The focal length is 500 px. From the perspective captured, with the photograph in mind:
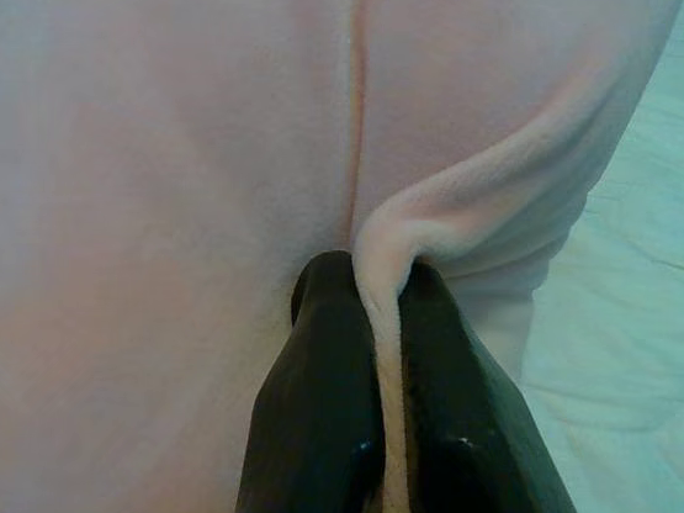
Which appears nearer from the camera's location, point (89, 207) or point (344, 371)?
point (344, 371)

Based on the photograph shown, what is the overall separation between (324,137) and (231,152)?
0.02m

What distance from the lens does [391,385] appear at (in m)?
0.07

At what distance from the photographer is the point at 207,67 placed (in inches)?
3.64

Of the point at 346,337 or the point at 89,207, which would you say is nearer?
the point at 346,337

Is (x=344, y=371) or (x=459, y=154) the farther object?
(x=459, y=154)

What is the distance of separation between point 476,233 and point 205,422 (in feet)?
0.19

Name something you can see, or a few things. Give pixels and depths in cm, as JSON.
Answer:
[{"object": "pillow", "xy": [386, 242], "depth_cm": 7.4}]

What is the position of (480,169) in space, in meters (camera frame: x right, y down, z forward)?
(0.021, -0.013, 0.077)

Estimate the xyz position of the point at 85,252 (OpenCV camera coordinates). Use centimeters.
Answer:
(-4.8, -0.1, 9.1)

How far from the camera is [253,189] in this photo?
9.5 centimetres

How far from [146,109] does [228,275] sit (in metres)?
0.04

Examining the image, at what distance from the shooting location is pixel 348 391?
60 mm

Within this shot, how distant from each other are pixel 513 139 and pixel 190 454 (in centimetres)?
7.6

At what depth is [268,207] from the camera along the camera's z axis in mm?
96

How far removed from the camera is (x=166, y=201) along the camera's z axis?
9.4cm

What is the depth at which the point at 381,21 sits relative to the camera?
0.09 meters

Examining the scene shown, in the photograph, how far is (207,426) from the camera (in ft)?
0.29
